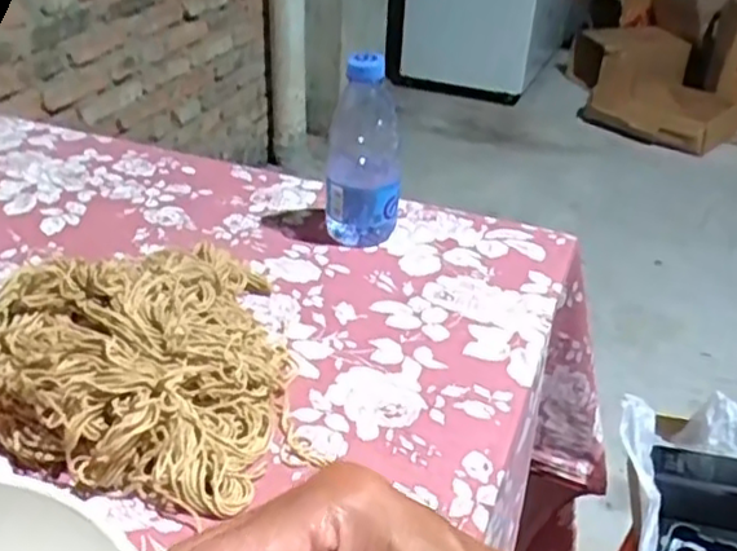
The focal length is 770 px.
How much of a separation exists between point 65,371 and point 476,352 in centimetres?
28.2

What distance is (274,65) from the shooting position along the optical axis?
274.5 cm

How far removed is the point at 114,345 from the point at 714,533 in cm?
59.2

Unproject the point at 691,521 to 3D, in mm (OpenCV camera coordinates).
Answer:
(314, 239, 756)

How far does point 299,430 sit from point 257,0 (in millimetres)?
2475

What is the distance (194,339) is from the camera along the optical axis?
48.0cm

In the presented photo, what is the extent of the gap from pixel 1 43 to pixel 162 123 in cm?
64.8

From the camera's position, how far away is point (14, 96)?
5.252 ft

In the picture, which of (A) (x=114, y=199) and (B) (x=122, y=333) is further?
(A) (x=114, y=199)

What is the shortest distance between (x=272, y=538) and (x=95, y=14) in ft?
6.268

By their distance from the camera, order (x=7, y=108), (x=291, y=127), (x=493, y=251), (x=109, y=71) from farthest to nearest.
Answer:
(x=291, y=127) > (x=109, y=71) > (x=7, y=108) > (x=493, y=251)

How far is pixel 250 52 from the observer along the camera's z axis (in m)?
2.678

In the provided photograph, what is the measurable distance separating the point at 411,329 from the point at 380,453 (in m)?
0.130

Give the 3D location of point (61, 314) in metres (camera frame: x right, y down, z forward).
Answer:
(-0.202, 0.026, 0.506)

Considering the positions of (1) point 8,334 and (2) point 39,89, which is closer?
(1) point 8,334

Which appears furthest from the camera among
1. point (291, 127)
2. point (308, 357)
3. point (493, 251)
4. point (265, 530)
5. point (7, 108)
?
point (291, 127)

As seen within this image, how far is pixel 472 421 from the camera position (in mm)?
508

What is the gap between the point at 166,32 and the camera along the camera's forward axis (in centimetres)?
217.5

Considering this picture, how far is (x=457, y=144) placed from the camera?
2852mm

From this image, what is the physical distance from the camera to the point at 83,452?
0.450 m

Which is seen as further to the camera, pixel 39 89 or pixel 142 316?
pixel 39 89

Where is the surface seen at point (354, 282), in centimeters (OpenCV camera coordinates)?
(-1.1, 0.6, 64.0)

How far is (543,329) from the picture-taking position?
0.592m
